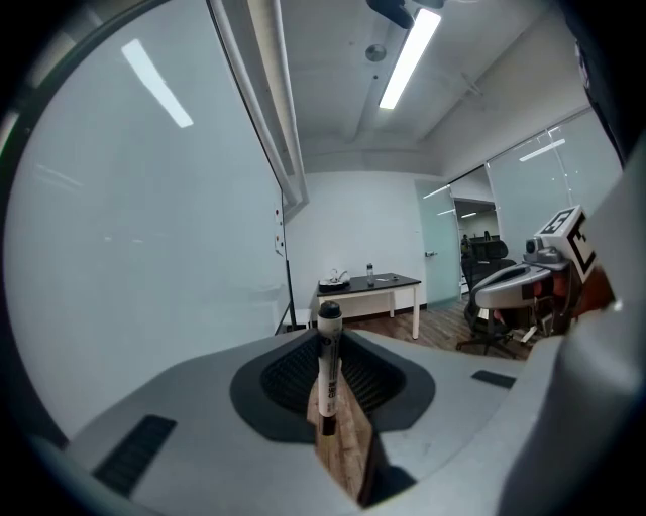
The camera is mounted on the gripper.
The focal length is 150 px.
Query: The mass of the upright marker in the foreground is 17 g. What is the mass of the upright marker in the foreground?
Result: The mass of the marker is 17 g.
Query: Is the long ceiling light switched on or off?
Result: The long ceiling light is switched on.
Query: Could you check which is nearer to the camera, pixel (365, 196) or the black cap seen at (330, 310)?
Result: the black cap seen at (330, 310)
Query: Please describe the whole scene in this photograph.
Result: The wide-angle photograph shows an indoor room with white walls, a wood-look floor and a large, glossy whiteboard-like panel on the left. A white marker with black ends stands upright in the foreground, in front of grey and black equipment. A table with a dark top stands against the far wall, and a black office chair, glass panels and a device bearing a black-and-white square marker are on the right.
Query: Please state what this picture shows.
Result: The picture shows an upright white and black marker in front of a robotic gripper's grey and black parts, in a room with a table, an office chair and glass panels.
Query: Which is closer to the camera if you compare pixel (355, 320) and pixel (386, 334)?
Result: pixel (386, 334)
